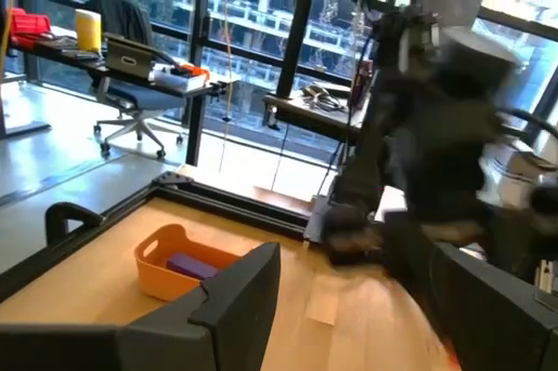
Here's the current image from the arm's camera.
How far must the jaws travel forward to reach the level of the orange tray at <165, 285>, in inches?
11.0in.
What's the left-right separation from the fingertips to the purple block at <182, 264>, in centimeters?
Left 20.9cm.
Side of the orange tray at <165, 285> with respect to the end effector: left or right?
Left.
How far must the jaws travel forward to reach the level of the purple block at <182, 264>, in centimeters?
32.9cm.
